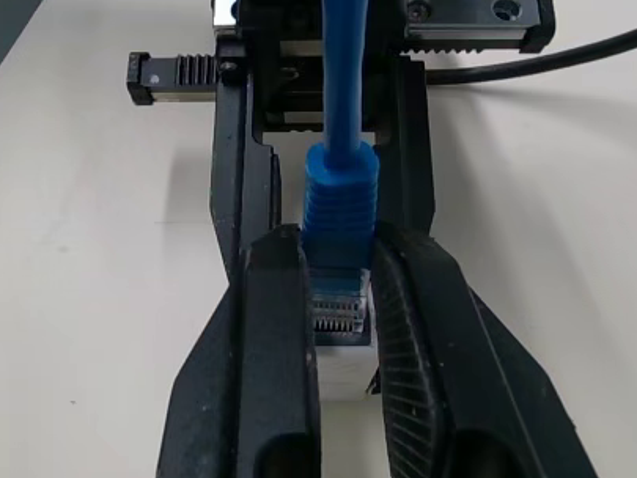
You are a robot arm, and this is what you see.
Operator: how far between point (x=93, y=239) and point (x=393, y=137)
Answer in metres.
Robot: 0.104 m
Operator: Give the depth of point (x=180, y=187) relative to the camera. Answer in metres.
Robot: 0.206 m
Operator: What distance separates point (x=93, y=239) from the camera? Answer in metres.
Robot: 0.193 m
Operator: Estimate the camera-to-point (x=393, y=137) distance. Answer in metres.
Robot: 0.145 m
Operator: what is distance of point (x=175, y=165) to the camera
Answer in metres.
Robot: 0.212 m
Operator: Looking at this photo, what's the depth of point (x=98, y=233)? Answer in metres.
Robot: 0.195 m
